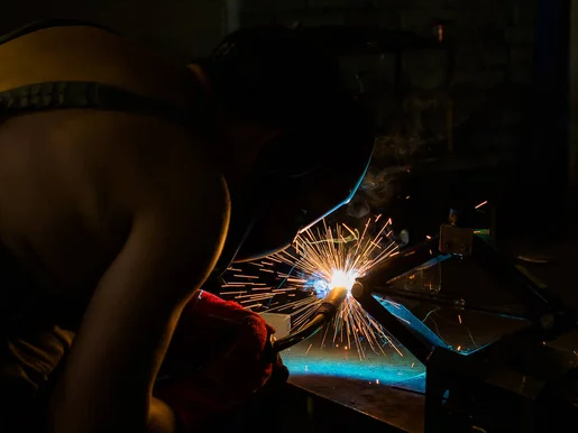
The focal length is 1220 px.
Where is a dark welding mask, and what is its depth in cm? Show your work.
Pixel: (304, 139)
Edge pixels: (282, 27), (293, 238)
Size in pixels = √((293 - 282)² + (238 - 27)²) = 211 px
Physical size ≈ 26.2 cm
Distance from the camera = focal length · physical size / size in pixels = 1220 · 26.2 / 211 = 151.5 cm
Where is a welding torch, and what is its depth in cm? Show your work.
Pixel: (315, 320)
Edge pixels: (276, 352), (348, 291)
Size in pixels = √((348 - 276)² + (352 - 291)²) = 94 px
Physical size ≈ 14.4 cm
Distance from the camera = focal length · physical size / size in pixels = 1220 · 14.4 / 94 = 186.9 cm
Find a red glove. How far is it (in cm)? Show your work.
Pixel: (217, 360)
Edge pixels: (176, 415), (251, 312)
Size in pixels = √((251 - 176)² + (415 - 312)²) = 127 px
Physical size ≈ 18.2 cm
Distance from the camera = focal length · physical size / size in pixels = 1220 · 18.2 / 127 = 174.8 cm
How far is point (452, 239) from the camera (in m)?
1.831
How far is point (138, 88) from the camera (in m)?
1.395
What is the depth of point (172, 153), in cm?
136.3
